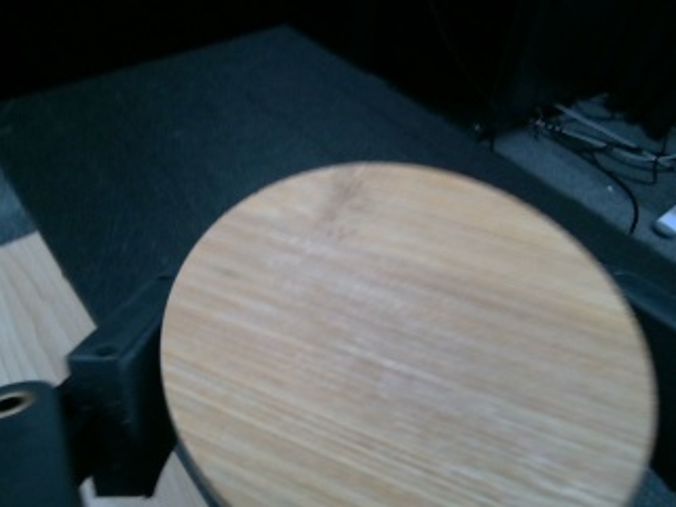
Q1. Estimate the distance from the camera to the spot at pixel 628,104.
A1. About 198.0 cm

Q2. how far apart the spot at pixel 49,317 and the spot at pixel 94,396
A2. About 43.7 cm

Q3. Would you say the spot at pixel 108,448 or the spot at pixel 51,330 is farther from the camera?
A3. The spot at pixel 51,330

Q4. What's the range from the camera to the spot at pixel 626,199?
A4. About 162.3 cm

